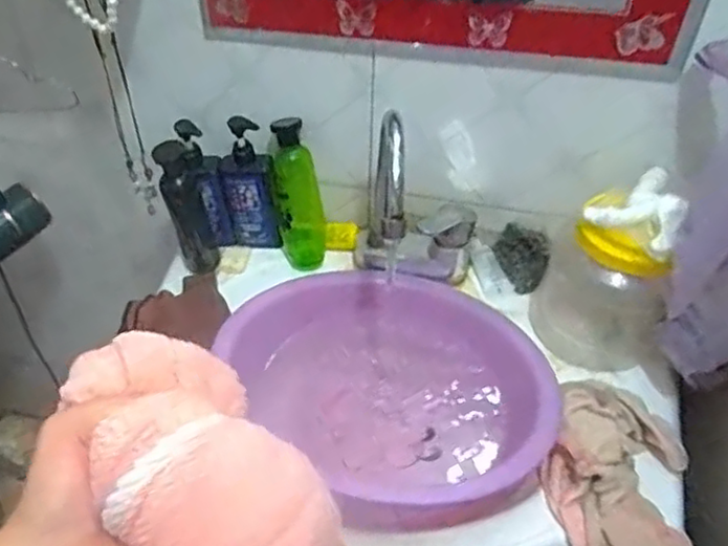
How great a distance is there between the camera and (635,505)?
705 mm

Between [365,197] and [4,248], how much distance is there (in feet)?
1.670

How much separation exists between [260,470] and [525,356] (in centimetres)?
58.0

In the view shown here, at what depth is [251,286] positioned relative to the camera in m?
0.916

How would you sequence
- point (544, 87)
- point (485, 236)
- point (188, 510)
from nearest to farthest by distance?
point (188, 510) → point (544, 87) → point (485, 236)

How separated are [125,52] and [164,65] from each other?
48 millimetres

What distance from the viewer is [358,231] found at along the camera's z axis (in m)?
0.936

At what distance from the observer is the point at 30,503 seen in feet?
0.871

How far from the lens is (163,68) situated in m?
0.809

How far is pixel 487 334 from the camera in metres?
0.836

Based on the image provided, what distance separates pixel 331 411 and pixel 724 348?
0.397 meters

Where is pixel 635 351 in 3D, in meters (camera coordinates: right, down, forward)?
(0.291, 0.086, 0.819)

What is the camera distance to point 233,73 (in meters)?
0.826

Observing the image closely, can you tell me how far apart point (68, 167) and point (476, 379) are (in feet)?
2.219

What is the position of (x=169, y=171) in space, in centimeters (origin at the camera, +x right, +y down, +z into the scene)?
(-23.2, -12.0, 80.9)

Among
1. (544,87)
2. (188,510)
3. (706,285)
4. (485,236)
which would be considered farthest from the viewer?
(485,236)

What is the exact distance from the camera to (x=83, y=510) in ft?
0.887

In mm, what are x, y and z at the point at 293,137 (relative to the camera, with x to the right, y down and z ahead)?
(-89, -166, 863)

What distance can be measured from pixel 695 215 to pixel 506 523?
33.0 centimetres

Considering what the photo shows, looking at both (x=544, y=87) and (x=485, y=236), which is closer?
(x=544, y=87)

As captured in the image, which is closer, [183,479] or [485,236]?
[183,479]

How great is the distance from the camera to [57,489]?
0.881 ft

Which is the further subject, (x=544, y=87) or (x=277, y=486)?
(x=544, y=87)
